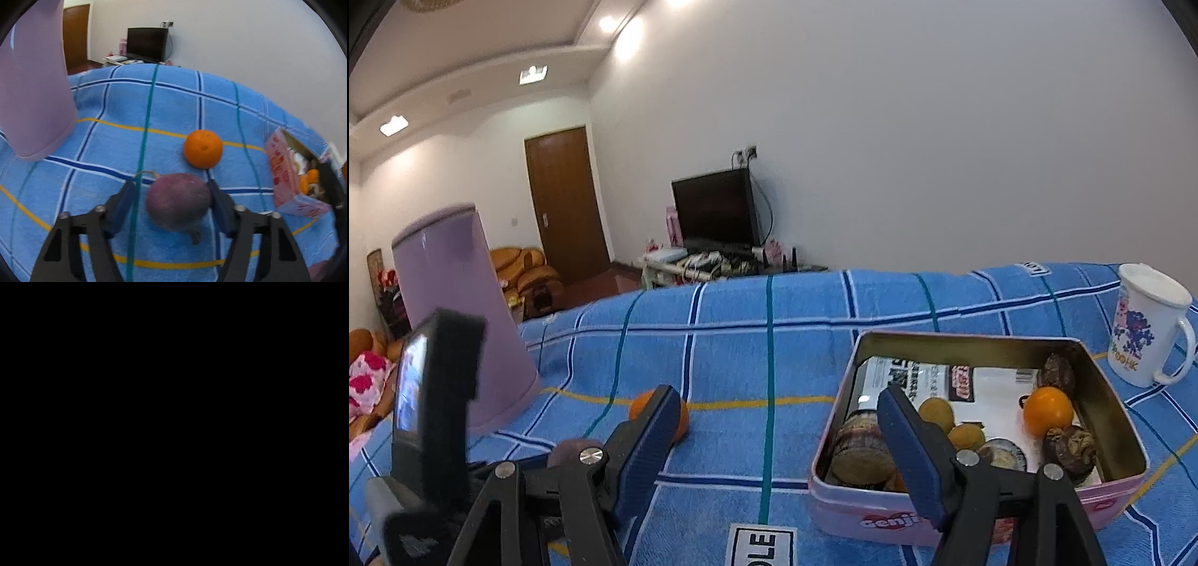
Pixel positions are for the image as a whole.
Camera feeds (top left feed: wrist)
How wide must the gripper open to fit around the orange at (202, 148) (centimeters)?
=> around 4.6 centimeters
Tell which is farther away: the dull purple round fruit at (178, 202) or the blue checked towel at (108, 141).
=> the blue checked towel
